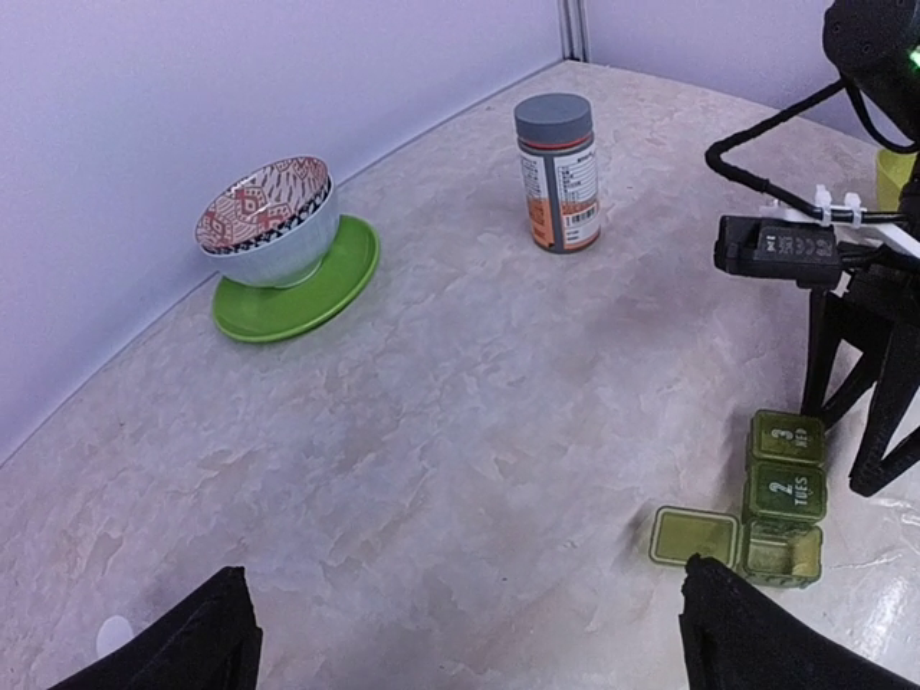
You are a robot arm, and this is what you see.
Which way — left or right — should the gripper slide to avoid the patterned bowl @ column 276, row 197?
right

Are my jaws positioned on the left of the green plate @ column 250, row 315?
No.

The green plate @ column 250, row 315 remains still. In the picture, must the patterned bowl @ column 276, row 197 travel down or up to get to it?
down

